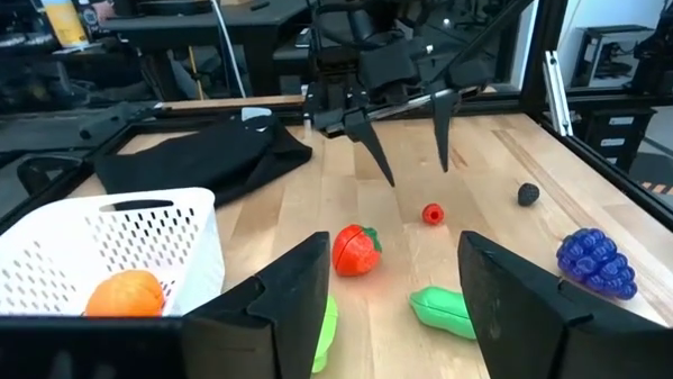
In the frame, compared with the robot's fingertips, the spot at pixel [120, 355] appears lower.
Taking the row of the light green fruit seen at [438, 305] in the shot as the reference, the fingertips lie above it.
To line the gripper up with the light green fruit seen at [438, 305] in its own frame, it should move 4.8 cm right and 12.7 cm down.
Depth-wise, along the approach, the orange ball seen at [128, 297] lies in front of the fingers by 13.0 cm.
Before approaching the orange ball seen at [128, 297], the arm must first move 18.8 cm left and 11.8 cm down.
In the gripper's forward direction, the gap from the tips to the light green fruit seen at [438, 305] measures 13.4 cm.
